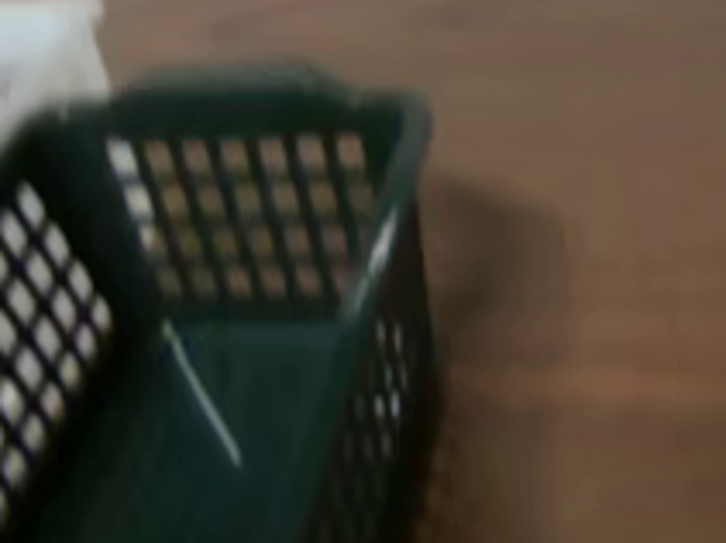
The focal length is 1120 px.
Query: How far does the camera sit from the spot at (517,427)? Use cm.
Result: ~32.3 cm
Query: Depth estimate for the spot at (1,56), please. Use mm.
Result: ~404 mm
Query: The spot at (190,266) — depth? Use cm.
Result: ~36.8 cm
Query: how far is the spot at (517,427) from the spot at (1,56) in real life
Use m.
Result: ~0.218 m
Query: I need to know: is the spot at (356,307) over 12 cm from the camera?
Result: yes
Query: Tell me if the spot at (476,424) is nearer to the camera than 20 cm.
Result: no
